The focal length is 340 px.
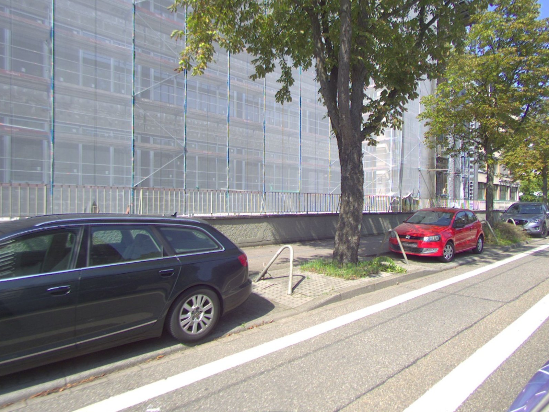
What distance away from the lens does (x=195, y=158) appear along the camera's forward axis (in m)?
17.5

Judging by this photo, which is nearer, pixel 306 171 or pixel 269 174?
pixel 269 174

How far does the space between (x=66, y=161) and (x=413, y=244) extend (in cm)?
1329

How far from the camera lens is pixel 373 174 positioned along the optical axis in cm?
2725

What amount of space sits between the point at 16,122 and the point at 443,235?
593 inches

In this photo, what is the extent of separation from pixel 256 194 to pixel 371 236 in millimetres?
8430

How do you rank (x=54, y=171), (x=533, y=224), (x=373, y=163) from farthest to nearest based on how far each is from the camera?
(x=373, y=163) → (x=533, y=224) → (x=54, y=171)

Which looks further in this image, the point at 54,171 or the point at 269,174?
the point at 269,174

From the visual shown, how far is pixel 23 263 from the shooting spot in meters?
4.15

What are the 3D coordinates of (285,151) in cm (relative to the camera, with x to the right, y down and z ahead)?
(81, -369, 2389)

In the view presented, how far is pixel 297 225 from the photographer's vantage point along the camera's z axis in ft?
39.2

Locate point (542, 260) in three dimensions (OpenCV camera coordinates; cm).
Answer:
(736, 142, 933)

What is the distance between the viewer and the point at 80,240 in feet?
11.1

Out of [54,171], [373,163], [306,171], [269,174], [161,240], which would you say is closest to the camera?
[161,240]

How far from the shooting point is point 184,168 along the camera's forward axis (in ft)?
56.2

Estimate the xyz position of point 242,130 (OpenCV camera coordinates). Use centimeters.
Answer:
(-200, -454, 2141)

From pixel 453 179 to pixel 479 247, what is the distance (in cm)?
2312

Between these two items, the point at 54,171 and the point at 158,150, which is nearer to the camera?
the point at 54,171

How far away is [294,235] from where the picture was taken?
11848 millimetres

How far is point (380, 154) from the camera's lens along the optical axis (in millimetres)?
26552

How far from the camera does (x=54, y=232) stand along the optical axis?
319cm

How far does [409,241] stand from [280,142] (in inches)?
606

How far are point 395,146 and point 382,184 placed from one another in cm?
331
